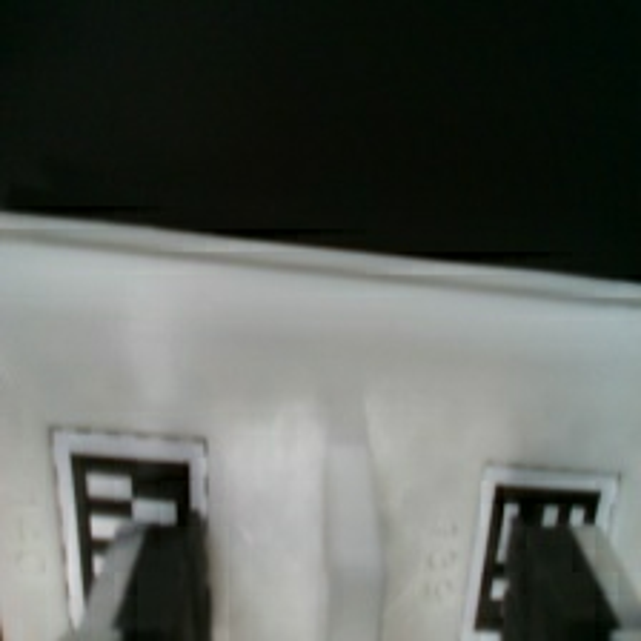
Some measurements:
Pixel (241, 450) is less than 3.9cm from camera, true? Format: JSON
=> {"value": false}
What distance separates pixel (238, 327) from the camera in centimeters? Format: JSON
=> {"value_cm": 6.9}
Pixel (50, 118) is how far from the camera in centimeters? Format: JSON
=> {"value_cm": 7.7}
